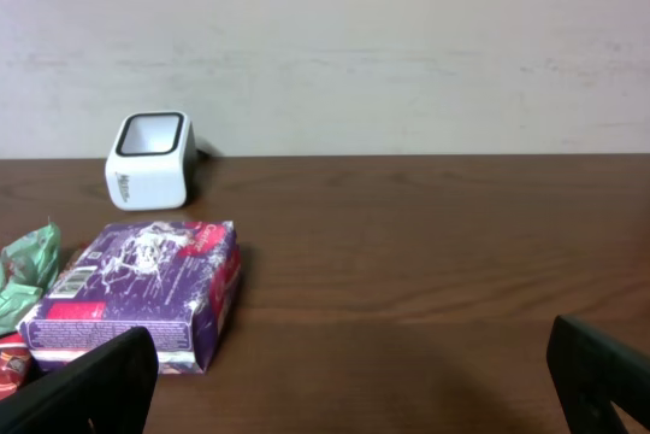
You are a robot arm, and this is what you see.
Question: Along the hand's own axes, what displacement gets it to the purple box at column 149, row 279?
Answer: left: 13.9 cm, down: 8.5 cm, forward: 16.0 cm

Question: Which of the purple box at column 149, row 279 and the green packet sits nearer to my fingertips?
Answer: closer: the purple box

